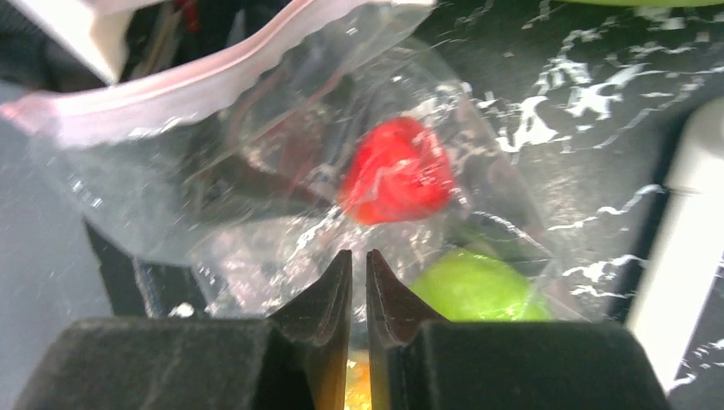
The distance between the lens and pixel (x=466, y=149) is twenty-three centimetres.
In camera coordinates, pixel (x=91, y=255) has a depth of thirty-six centimetres.
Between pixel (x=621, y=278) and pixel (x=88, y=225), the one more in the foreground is pixel (x=621, y=278).
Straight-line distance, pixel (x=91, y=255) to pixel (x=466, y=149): thirty-six centimetres.
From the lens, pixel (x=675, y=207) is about eighteen centimetres away.
